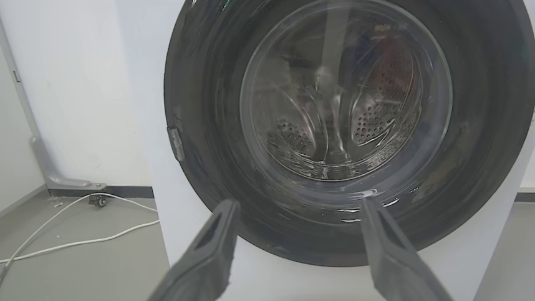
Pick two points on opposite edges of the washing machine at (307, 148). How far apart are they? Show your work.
Actual span ≈ 59.4 cm
Edge pixels: (146, 148), (532, 148)
Apparent span = 532 - 146 = 386 px
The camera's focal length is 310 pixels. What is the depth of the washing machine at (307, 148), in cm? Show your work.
Depth = focal length × actual span / apparent span = 310 × 59.4 / 386 = 47.7 cm
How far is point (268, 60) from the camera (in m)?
0.431
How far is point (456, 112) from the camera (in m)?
0.428
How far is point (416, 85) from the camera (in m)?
0.460
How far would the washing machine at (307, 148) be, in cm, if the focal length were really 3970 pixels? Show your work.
Depth = focal length × actual span / apparent span = 3970 × 59.4 / 386 = 610.9 cm
